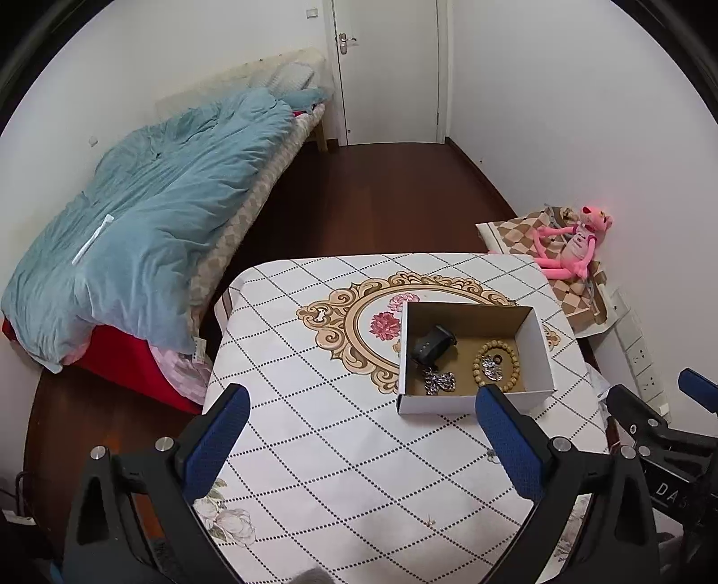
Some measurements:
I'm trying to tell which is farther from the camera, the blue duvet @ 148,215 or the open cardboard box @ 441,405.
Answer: The blue duvet
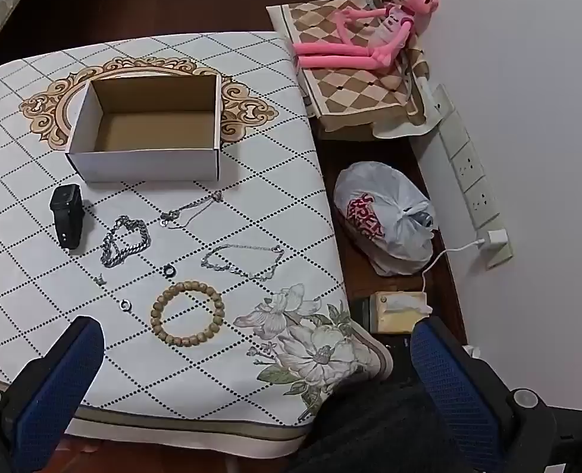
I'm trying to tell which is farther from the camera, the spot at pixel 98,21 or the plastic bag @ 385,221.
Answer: The spot at pixel 98,21
